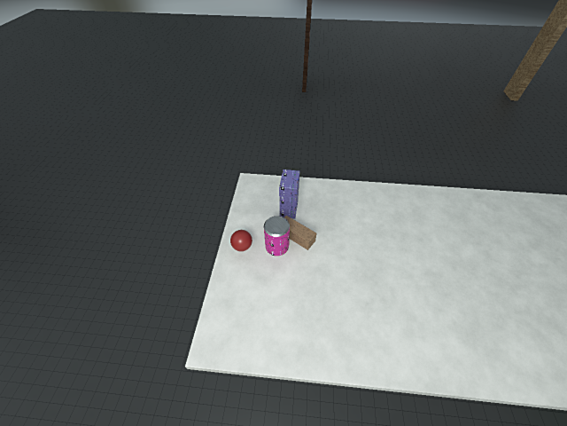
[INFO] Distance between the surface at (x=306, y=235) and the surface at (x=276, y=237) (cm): 11.7
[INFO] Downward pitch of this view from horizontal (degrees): 50
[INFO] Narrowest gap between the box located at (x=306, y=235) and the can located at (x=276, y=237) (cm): 1.0
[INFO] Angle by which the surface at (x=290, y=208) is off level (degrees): 90
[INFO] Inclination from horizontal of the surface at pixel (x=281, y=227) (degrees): 1
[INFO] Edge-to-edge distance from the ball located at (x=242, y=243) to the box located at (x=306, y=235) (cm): 9.2
